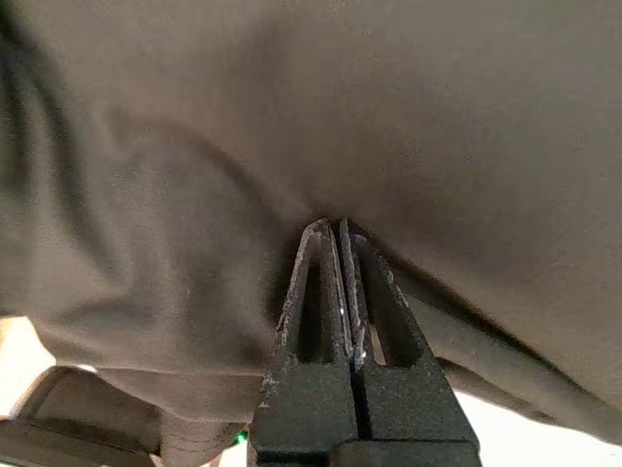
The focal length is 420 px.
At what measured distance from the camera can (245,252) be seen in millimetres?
146

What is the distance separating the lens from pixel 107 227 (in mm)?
149

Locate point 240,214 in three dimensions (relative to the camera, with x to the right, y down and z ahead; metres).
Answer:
(-0.024, -0.007, 0.143)

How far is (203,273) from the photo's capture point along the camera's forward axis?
5.81 inches

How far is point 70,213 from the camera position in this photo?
5.81 inches

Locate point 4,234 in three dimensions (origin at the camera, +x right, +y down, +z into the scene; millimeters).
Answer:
(-114, 0, 151)

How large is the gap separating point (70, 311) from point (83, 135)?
6.5 cm

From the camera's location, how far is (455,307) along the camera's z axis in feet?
0.476

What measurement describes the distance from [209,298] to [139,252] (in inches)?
1.22

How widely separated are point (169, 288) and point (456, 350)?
0.103 metres

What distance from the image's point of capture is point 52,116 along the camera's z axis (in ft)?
0.451

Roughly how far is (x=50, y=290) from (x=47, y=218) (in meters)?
0.027

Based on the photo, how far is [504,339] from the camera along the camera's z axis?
0.482ft

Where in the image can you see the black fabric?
[402,130]

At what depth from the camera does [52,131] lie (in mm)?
140
